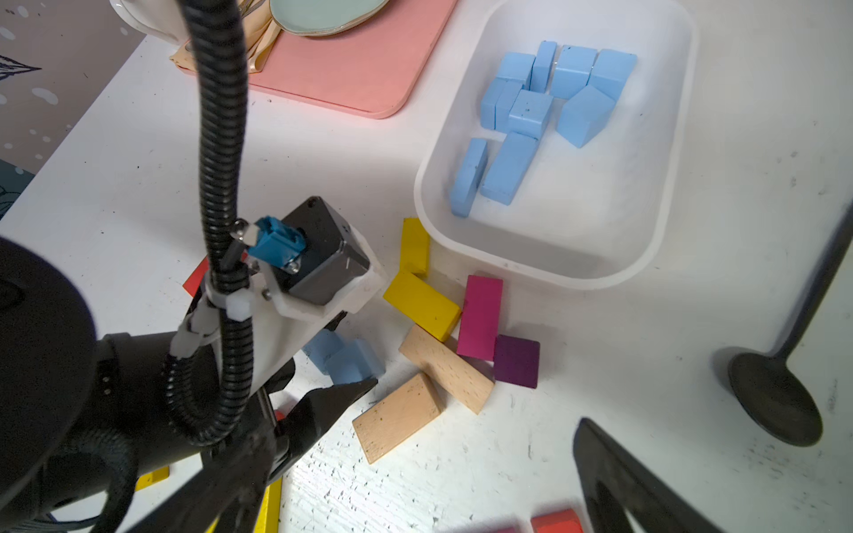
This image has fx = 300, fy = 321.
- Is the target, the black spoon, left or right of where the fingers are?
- Right for the black spoon.
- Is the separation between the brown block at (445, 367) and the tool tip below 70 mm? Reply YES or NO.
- NO
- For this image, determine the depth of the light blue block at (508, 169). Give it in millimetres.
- 268 mm.
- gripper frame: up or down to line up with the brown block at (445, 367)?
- Shift down.
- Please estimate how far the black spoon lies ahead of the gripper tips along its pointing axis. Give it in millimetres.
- Still 69 mm.
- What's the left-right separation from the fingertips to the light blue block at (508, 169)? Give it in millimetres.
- Probably 73 mm right.
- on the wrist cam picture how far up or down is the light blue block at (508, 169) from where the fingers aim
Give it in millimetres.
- It's 38 mm up.
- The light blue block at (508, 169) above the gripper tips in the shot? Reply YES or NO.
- YES.
